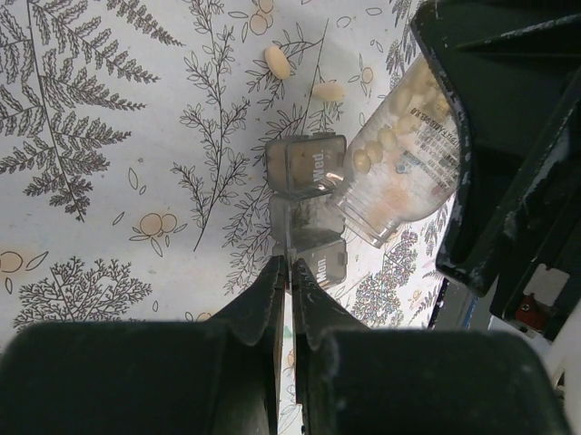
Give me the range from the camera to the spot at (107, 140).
It's 14.1 centimetres away.
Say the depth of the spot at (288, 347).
Depth: 23.0 centimetres.
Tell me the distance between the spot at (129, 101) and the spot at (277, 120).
Roughly 7.2 centimetres.
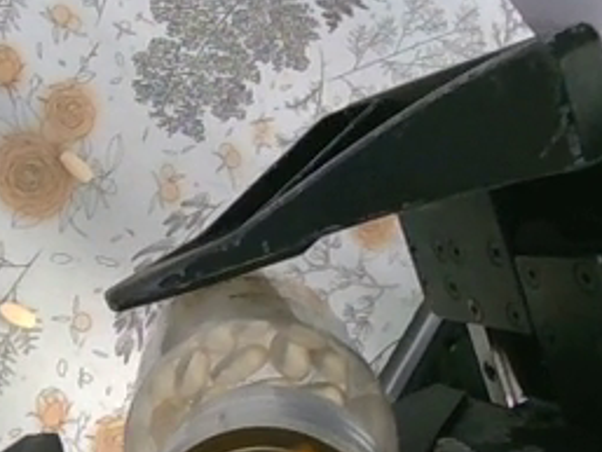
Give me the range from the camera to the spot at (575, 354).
It's 18.9 centimetres away.
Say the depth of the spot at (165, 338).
Depth: 18.4 centimetres.
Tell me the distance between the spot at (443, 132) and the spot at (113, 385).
Roughly 33.0 centimetres.
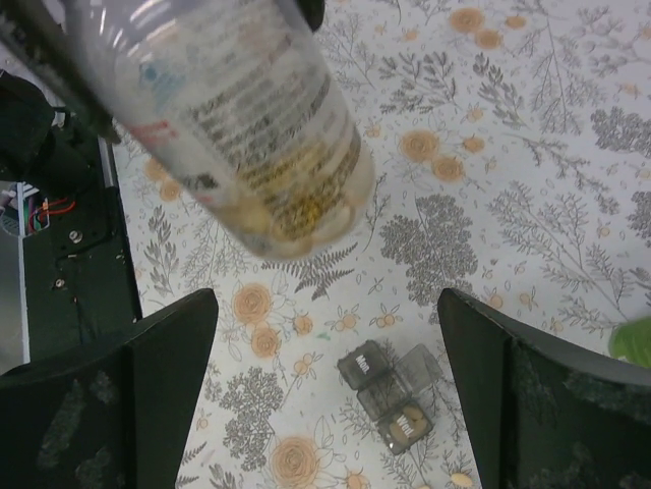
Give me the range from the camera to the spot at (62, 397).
It's 6.6 centimetres away.
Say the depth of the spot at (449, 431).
Depth: 32.4 centimetres.
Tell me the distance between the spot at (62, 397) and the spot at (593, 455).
Roughly 8.8 centimetres.
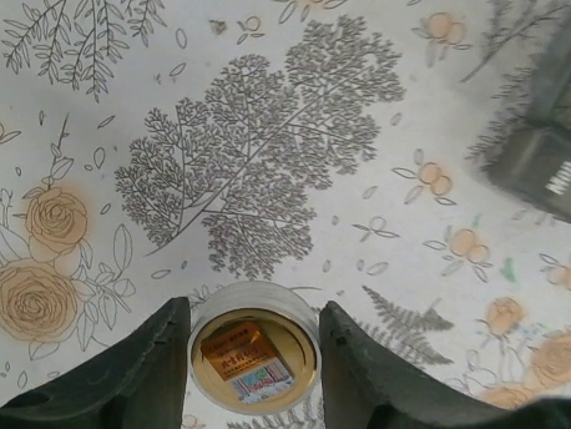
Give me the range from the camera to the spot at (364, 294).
It's 22.8 centimetres away.
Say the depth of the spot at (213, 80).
Depth: 20.5 centimetres.
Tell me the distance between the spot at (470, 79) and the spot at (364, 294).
Roughly 10.5 centimetres.
